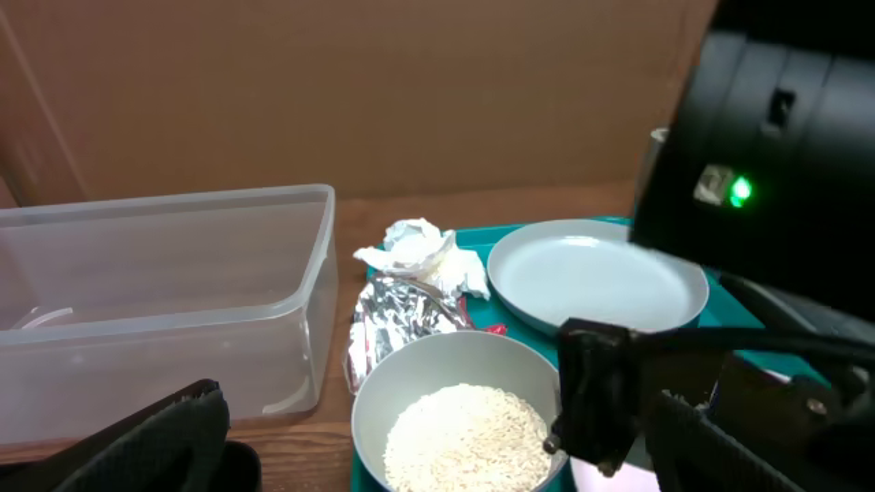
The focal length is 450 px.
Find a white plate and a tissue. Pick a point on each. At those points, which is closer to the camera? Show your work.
White plate: at (569, 272), depth ≈ 42.9 cm
Tissue: at (420, 257), depth ≈ 38.8 cm
Comparison: 38.8 < 42.9
Answer: tissue
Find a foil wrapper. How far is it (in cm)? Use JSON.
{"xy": [405, 312], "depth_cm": 32.4}
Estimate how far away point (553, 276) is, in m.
0.42
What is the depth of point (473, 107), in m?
0.57
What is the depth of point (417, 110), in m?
0.57
